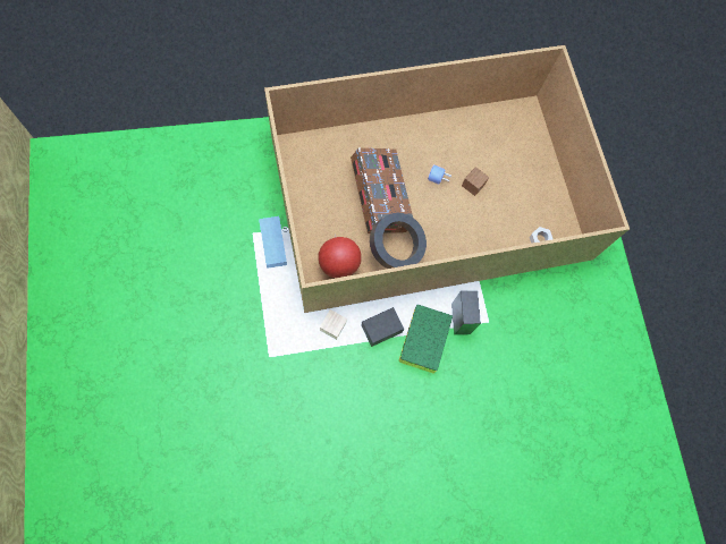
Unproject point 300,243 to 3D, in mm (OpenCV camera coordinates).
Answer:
(-127, -58, 1327)

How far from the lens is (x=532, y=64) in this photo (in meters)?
1.342

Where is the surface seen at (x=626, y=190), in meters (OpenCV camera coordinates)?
(0.852, -0.262, 2.136)

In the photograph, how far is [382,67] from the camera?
7.306 ft

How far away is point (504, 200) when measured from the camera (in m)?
1.384

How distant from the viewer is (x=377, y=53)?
7.357ft

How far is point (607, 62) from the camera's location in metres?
2.287

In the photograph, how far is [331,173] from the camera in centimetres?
137.9

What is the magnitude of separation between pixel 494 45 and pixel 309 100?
1213mm

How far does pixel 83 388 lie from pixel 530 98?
109.9cm

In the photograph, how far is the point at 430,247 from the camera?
52.79 inches

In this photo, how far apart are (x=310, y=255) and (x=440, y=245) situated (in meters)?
0.265

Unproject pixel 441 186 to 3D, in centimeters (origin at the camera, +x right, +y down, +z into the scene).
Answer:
(16.5, -18.0, 138.5)

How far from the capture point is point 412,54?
225.0 cm

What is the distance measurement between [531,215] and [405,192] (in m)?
0.272

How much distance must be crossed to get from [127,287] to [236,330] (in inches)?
9.04

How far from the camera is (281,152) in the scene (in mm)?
1388

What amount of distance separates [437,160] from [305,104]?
0.991 ft
